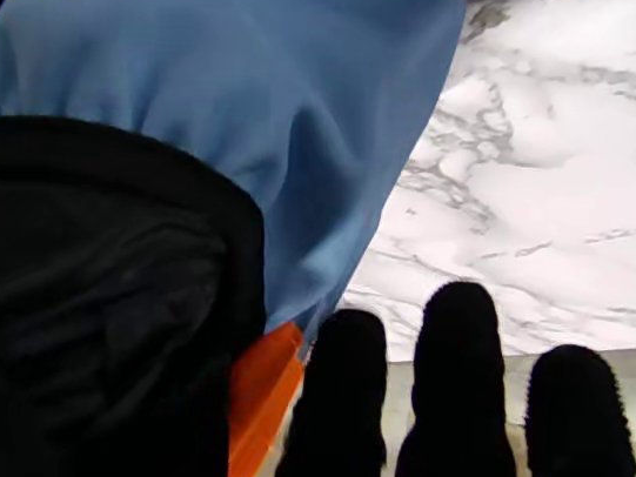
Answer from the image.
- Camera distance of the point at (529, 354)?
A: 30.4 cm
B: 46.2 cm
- B
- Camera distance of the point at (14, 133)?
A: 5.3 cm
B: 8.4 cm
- B
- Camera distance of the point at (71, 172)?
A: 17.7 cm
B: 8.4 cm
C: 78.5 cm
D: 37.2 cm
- B
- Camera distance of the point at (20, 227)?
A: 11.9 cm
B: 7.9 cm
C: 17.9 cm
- B
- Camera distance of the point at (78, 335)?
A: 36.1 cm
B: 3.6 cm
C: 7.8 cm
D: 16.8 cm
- C
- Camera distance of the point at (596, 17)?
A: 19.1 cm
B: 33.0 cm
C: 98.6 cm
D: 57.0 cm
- A
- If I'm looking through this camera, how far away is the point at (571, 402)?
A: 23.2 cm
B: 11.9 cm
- B
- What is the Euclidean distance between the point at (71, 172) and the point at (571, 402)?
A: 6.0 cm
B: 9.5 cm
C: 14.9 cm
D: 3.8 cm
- B
